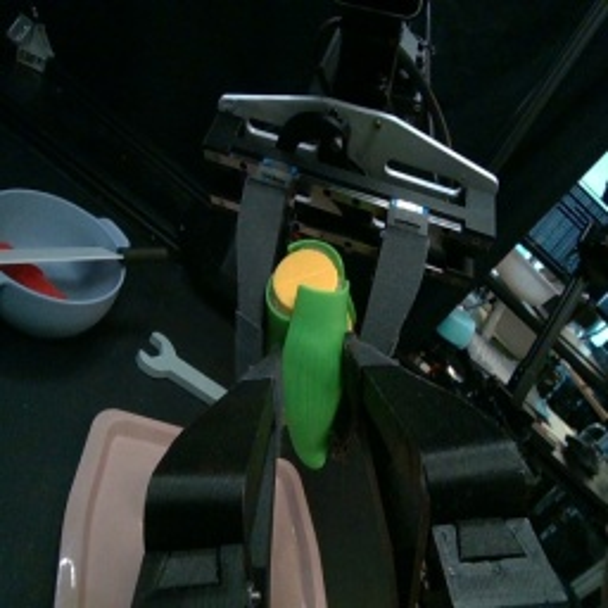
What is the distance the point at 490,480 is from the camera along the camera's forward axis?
7.1 cm

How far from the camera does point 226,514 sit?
0.227 feet

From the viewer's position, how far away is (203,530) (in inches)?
2.72

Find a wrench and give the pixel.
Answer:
[179,369]

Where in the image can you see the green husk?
(309, 359)

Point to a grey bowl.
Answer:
(62,264)

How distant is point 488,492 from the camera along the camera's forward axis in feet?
0.23

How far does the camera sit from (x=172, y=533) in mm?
69
